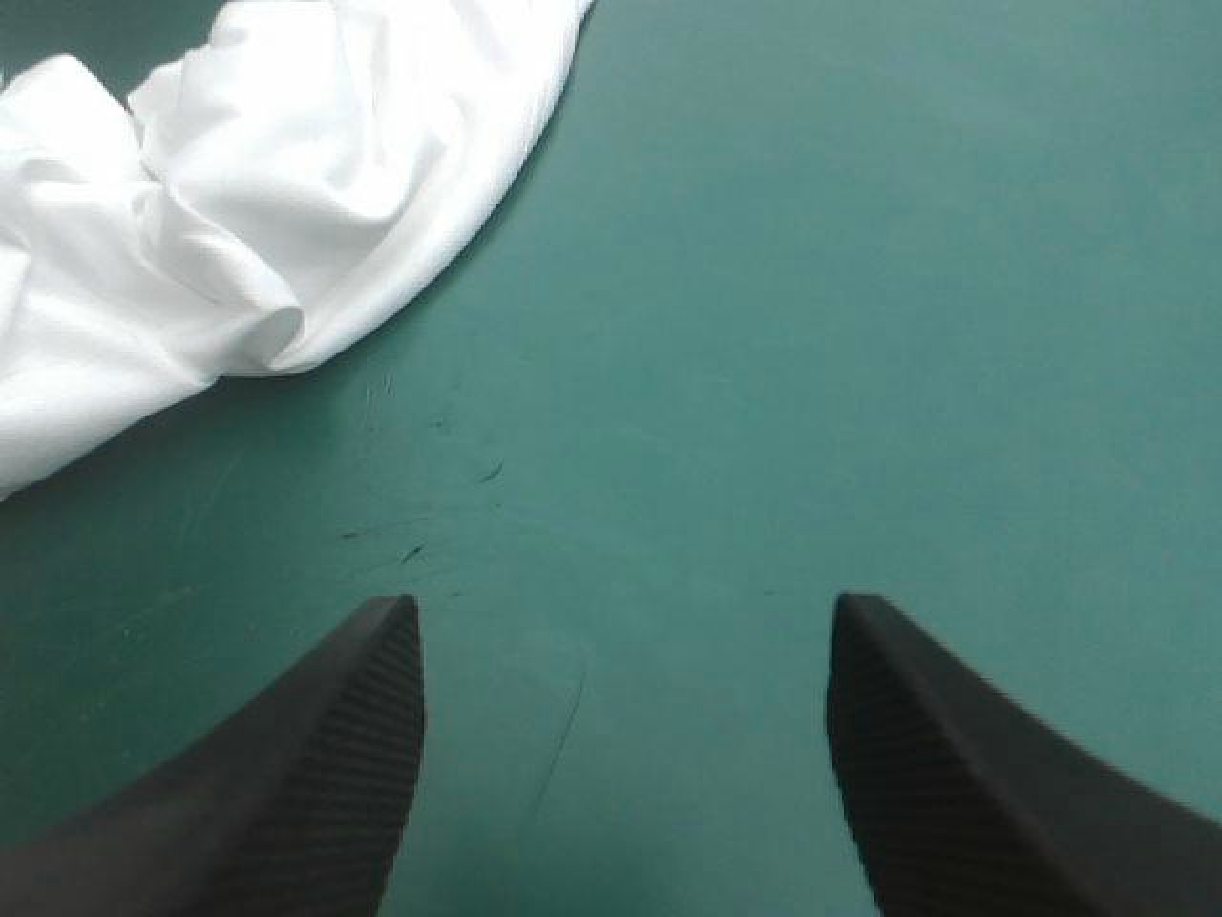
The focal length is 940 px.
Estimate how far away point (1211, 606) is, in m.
0.286
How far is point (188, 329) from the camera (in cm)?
26.7
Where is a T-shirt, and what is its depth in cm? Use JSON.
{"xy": [231, 213], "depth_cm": 26.4}
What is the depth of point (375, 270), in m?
0.303
